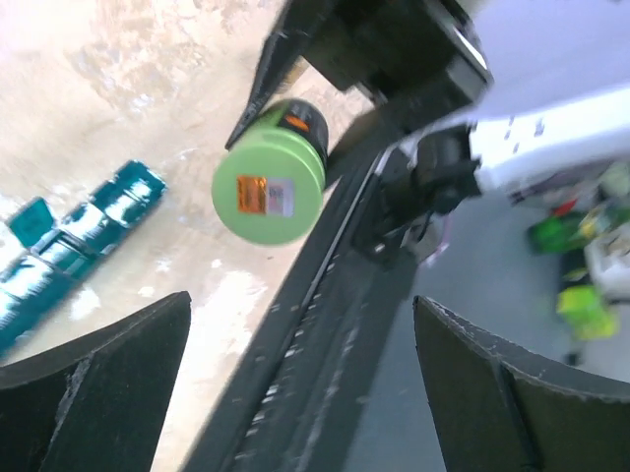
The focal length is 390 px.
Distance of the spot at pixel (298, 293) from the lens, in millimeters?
429
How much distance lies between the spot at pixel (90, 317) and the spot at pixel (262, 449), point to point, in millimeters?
191
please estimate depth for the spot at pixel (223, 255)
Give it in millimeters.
388
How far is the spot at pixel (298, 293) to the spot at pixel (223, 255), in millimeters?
95
